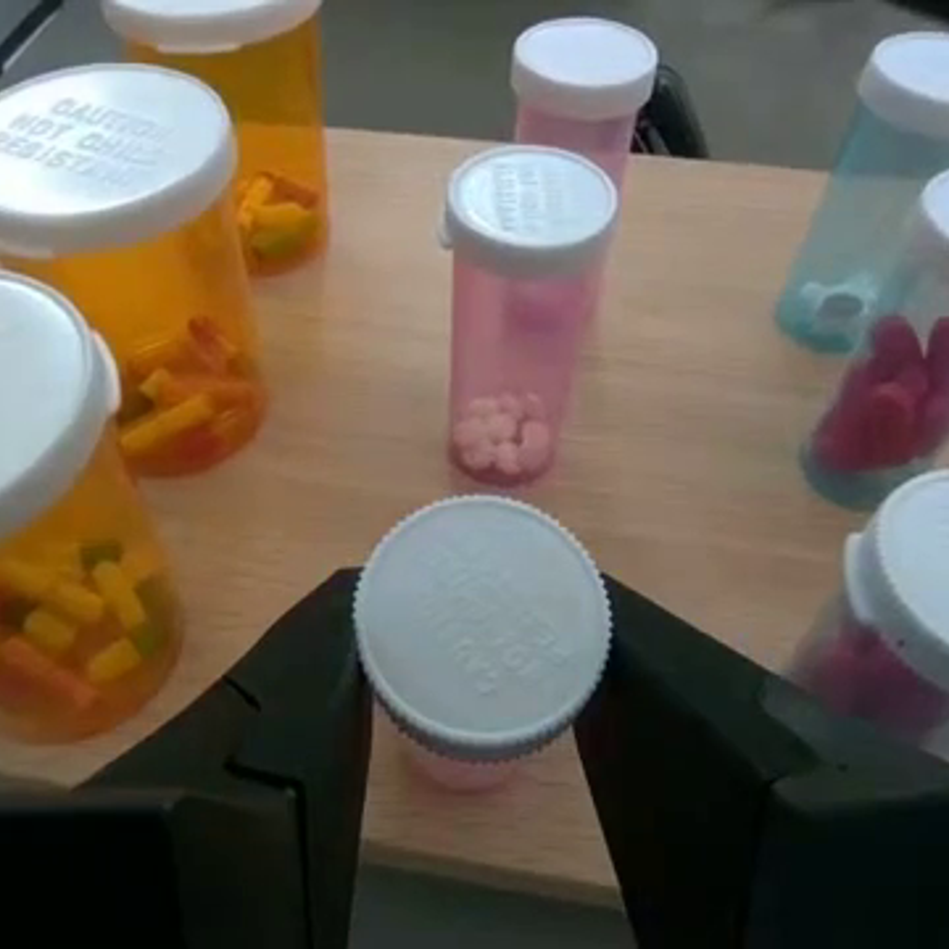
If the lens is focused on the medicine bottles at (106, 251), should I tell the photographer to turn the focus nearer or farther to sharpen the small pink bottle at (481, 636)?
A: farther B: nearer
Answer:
B
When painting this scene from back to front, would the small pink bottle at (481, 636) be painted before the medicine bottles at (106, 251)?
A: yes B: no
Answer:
B
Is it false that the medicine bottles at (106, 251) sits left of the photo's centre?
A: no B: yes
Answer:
A
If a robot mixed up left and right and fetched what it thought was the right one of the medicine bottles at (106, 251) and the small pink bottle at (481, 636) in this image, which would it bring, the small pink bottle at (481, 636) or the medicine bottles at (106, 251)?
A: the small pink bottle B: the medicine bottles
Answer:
B
